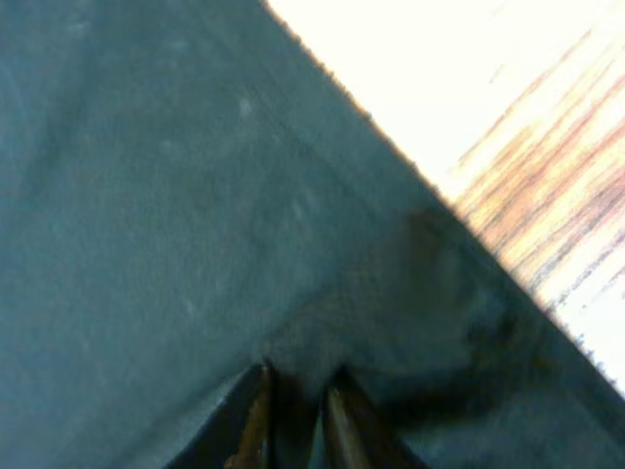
- I want to know how far the spot at x=336, y=166 is from the camera. Answer in mm.
- I'd say 126 millimeters.
- Give an estimate of the distance between the spot at x=422, y=84 and the spot at x=18, y=145. Answer in mm.
- My estimate is 151 millimeters.
- What's the distance to the spot at x=422, y=84 from the camera position (mm)?
- 116 millimeters, roughly.
- Determine whether the spot at x=18, y=145 is located at a distance greater than 200 millimeters from the camera.
- no
